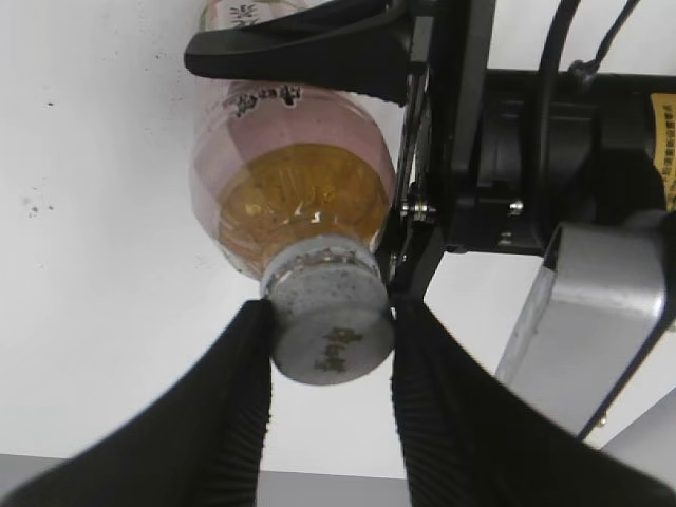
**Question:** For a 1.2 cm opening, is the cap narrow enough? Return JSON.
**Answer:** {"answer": false}

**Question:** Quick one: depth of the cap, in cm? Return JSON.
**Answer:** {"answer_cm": 11.1}

